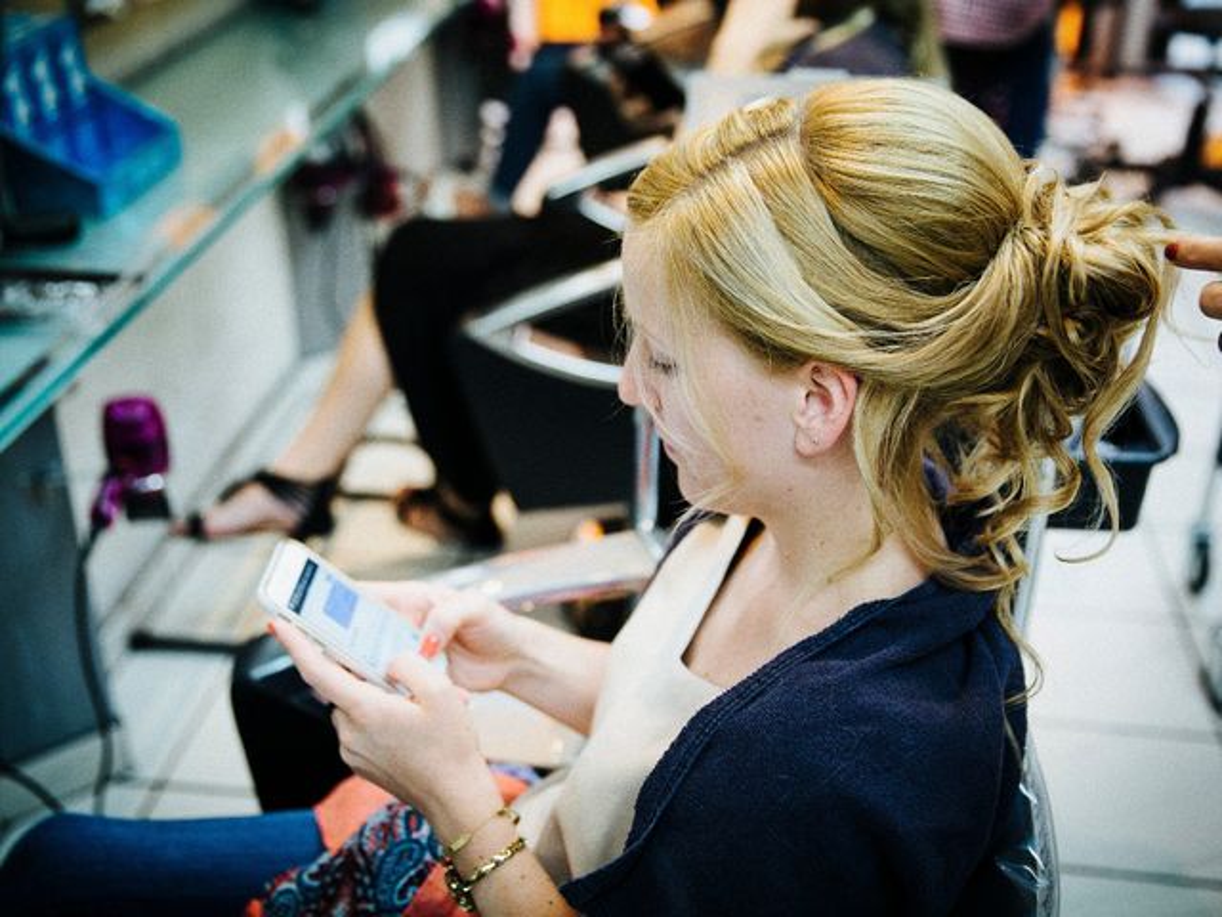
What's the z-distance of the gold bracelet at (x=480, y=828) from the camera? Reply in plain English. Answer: Somewhere near 1.35 metres.
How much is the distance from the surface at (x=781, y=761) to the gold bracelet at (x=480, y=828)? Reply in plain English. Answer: Around 0.23 metres, point to point.
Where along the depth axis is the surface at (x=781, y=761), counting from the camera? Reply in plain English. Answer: Its depth is about 1.25 metres.
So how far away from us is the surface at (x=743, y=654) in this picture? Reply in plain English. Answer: That's 1.38 metres.
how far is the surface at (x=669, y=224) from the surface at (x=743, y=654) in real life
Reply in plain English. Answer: Somewhere around 0.31 metres.
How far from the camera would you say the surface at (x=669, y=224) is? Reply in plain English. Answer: I'd estimate 1.29 metres.
